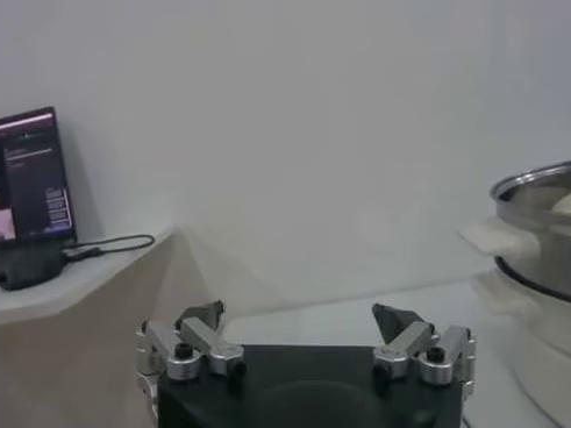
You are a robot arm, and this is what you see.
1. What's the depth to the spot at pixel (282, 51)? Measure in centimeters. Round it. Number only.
65
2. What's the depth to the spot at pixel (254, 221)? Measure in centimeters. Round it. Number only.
69
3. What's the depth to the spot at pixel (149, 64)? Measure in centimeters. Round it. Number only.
67
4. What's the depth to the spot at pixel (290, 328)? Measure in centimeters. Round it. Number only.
63
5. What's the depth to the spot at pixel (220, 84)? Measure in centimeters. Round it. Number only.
66
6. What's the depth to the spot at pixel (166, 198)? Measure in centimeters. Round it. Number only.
70
